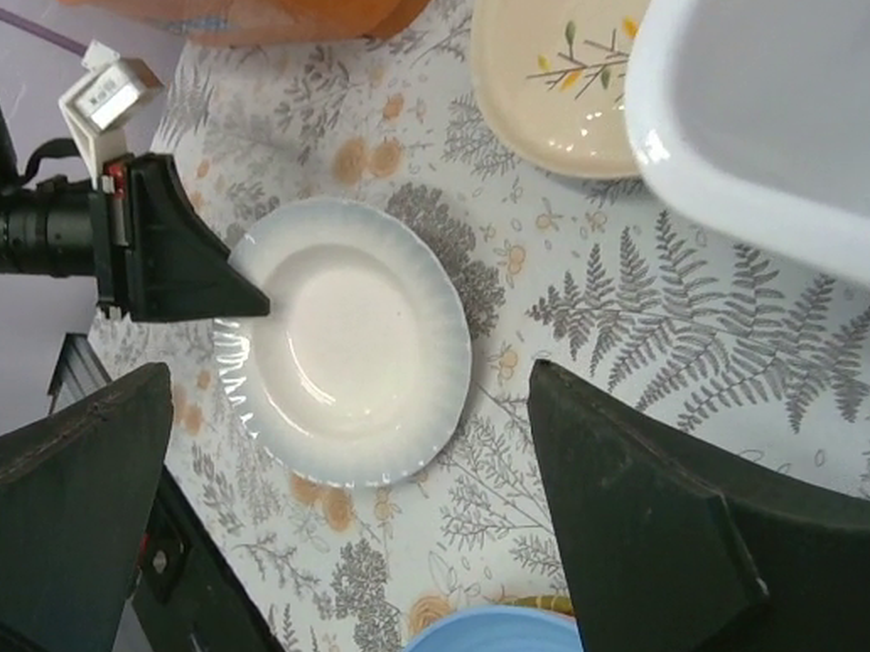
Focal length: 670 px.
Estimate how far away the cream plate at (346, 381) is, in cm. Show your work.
Real size ~ 17.4 cm
Opposite edges: (311, 478), (376, 211)
Size in pixels = sqrt((376 - 311)**2 + (478 - 211)**2) = 275 px
Distance from the camera = focal length * real size / size in pixels = 670 * 17.4 / 275 = 42.4 cm
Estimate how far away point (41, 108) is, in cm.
74.4
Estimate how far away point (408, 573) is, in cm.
40.0
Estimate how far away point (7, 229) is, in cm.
39.8
